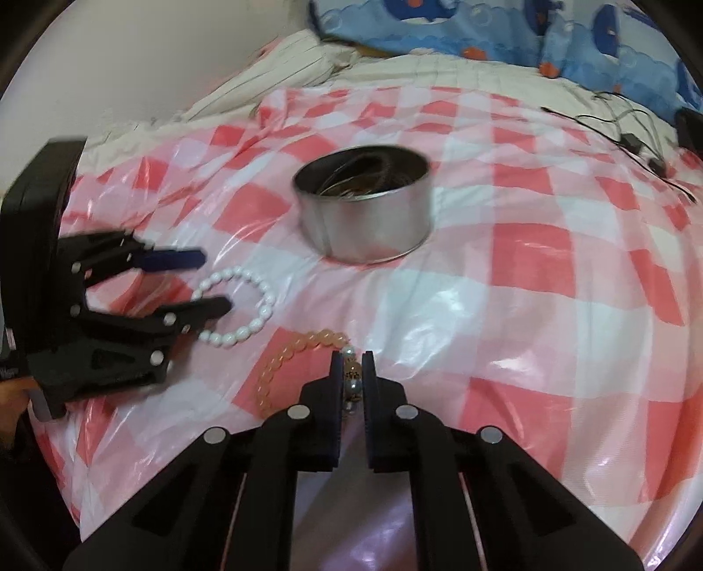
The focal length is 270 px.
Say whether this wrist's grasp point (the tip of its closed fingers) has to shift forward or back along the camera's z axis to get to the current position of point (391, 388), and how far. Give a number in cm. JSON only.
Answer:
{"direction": "back", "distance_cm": 3.7}

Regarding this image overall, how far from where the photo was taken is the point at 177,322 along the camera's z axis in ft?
0.435

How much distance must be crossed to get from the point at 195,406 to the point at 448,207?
21.9 centimetres

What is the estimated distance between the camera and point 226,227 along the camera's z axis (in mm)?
204

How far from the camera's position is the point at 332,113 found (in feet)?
1.278

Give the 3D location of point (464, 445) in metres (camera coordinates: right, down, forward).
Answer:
(0.033, 0.044, 0.066)

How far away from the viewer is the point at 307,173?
0.631ft

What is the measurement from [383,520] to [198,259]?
0.203 meters

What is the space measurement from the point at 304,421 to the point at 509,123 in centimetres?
41.4

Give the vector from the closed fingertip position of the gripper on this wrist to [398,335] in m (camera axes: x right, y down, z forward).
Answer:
(0.022, -0.016, 0.004)

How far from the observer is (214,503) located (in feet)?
0.143

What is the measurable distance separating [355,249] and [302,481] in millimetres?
134

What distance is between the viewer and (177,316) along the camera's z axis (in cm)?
13.6

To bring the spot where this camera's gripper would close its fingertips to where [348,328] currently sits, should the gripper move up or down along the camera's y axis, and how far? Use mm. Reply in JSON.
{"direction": "up", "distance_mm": 19}

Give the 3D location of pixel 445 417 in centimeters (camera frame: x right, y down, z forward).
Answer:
(4.0, 5.3, 10.4)

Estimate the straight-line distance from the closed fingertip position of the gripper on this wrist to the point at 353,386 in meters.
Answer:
0.012

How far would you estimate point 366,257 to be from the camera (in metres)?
0.173

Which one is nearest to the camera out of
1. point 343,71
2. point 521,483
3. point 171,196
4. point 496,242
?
point 521,483

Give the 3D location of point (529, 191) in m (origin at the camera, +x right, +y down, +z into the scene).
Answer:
(0.145, -0.085, 0.176)

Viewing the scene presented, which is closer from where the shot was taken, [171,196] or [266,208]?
[266,208]

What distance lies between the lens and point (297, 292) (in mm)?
167

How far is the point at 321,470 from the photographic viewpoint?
0.214 ft

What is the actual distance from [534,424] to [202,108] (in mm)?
771

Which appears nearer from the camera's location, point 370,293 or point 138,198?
point 370,293

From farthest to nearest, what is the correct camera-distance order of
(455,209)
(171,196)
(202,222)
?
1. (171,196)
2. (202,222)
3. (455,209)

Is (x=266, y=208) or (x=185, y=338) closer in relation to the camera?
(x=185, y=338)

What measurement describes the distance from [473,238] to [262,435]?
0.158m
